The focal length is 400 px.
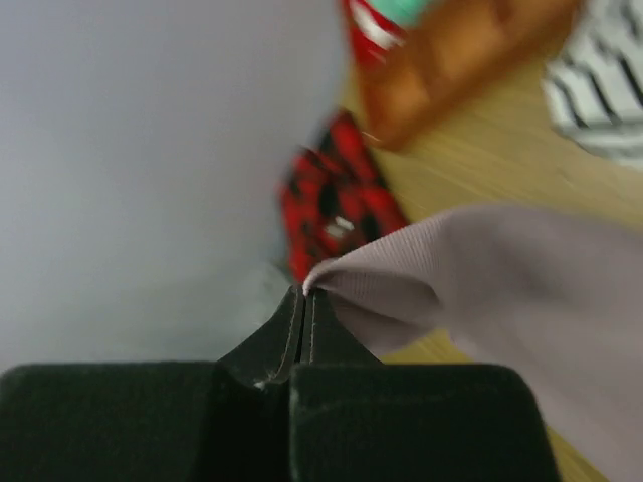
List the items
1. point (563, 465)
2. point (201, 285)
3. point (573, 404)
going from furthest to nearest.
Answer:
point (201, 285), point (563, 465), point (573, 404)

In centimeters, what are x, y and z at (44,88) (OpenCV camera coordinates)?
(-33.1, -18.3, 46.1)

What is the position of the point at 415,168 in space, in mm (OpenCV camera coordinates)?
(108, -89, 466)

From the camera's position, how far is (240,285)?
0.74 m

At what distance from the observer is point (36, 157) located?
1.604 feet

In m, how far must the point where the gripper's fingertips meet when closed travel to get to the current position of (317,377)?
0.12

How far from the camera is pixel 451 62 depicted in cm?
41.4

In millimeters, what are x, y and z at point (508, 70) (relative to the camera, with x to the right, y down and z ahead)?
(165, -154, 349)

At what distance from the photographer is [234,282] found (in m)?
0.73

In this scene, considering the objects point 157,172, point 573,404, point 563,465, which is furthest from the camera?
point 157,172

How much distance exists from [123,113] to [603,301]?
55.7 centimetres

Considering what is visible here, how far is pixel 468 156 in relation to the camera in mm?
404

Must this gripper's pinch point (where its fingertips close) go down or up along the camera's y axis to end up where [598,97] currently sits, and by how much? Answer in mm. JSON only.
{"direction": "up", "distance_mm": 123}

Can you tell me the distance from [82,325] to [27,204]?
0.714 feet

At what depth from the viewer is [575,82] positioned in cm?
28.6

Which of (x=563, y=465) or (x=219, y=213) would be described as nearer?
(x=563, y=465)

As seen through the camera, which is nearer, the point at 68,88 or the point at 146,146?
the point at 68,88

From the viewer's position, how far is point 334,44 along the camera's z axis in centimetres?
59.7

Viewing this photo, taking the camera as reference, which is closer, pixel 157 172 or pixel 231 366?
pixel 231 366

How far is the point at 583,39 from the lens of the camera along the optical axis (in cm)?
28.9

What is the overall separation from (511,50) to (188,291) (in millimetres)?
591

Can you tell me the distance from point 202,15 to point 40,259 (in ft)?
1.31

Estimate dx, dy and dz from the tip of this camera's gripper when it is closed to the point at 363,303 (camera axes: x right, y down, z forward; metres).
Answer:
(0.022, 0.005, 0.013)

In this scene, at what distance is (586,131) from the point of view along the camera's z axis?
0.29 meters

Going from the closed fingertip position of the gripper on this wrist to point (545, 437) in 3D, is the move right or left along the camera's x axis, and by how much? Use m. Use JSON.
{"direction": "right", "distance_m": 0.024}

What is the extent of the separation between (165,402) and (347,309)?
131 millimetres

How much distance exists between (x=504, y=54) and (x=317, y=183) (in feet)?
1.00
